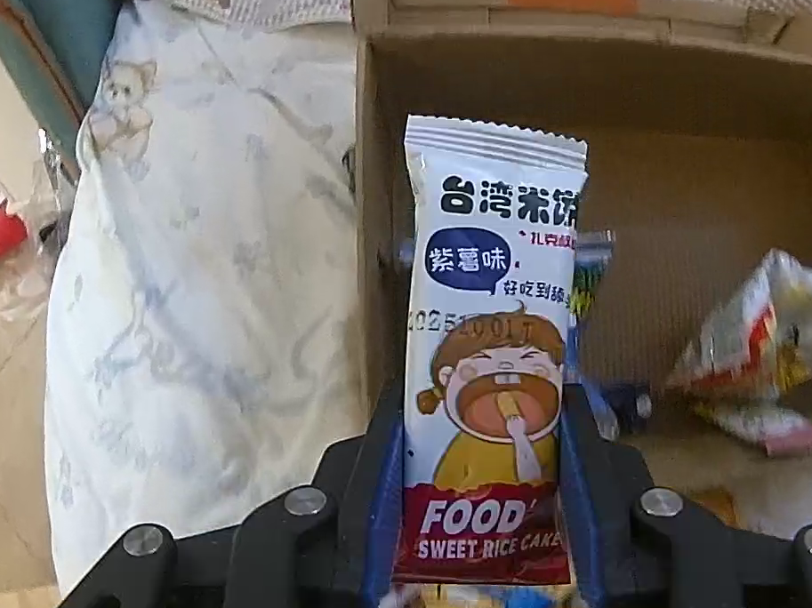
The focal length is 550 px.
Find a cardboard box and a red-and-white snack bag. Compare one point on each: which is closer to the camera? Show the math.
Cardboard box: pixel (735, 137), depth ≈ 31.7 cm
Red-and-white snack bag: pixel (494, 249), depth ≈ 11.3 cm
Depths: 11.3 < 31.7
Closer to the camera: red-and-white snack bag
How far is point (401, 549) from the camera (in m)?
0.097
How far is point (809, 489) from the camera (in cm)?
26.1
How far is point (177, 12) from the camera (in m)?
0.449
